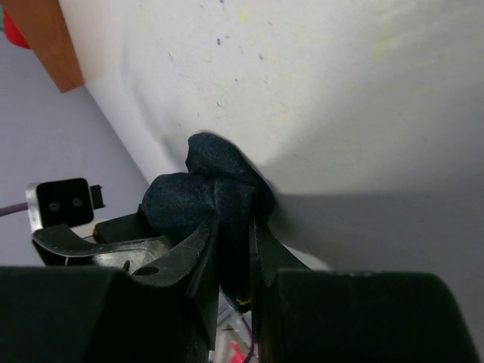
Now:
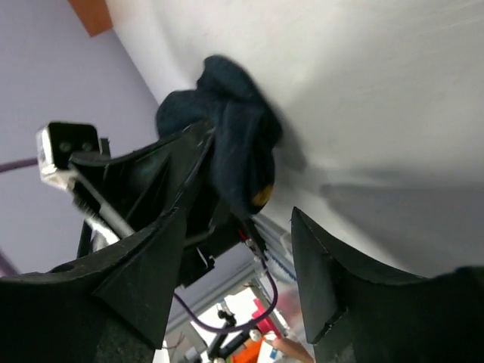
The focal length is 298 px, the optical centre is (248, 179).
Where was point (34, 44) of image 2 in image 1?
[2, 100]
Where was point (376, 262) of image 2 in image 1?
on the gripper
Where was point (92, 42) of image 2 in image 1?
[63, 97]
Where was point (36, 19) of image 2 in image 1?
[6, 76]
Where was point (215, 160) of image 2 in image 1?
moved
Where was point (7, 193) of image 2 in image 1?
out of view
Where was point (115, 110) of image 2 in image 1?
[85, 161]
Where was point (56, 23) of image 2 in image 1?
[26, 80]
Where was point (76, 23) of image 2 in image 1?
[46, 79]
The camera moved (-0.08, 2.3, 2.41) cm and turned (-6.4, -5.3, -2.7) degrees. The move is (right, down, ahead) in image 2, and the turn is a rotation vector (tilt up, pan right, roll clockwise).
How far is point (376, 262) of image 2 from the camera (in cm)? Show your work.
In image 1: it moves with the camera, so can't triangulate
Depth: about 8.4 cm
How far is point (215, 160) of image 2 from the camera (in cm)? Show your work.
In image 1: it moved, so can't triangulate
Depth: about 15.4 cm
